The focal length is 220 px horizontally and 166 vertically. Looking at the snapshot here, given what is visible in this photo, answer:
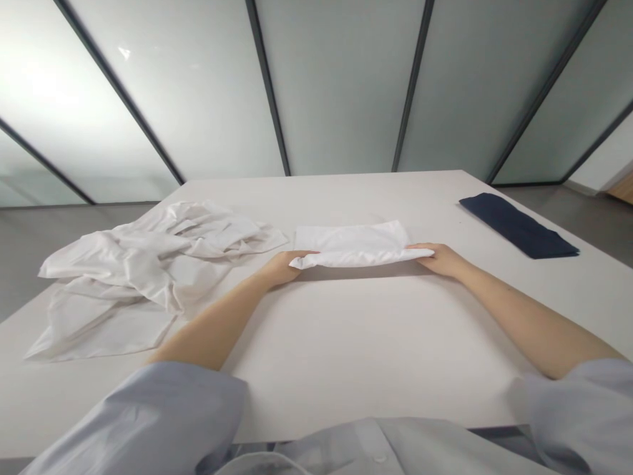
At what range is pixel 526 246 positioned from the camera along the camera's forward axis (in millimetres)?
498

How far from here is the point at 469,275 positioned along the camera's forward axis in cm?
36.7

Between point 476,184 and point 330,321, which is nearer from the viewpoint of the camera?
point 330,321

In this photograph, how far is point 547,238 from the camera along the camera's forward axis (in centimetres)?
50.6

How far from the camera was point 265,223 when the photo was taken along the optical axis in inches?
24.67

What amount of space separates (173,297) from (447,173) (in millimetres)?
1071

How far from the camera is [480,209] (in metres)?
0.63

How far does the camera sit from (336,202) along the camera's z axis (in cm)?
76.0

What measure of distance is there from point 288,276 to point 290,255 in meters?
0.06

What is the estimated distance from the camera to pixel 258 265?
1.696ft

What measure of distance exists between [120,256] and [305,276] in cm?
35.5

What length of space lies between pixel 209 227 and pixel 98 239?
0.21 m

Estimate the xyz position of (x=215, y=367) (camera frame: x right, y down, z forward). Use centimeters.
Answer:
(-14.0, 24.0, 31.6)

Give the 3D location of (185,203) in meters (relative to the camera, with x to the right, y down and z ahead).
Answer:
(-0.343, -0.119, 0.620)

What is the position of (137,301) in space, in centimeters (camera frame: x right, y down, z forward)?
(-34.0, 16.3, 45.0)

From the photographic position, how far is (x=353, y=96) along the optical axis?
163.6 centimetres

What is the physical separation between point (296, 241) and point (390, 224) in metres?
0.25

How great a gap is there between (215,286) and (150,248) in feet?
0.51

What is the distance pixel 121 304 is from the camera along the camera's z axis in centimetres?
44.1
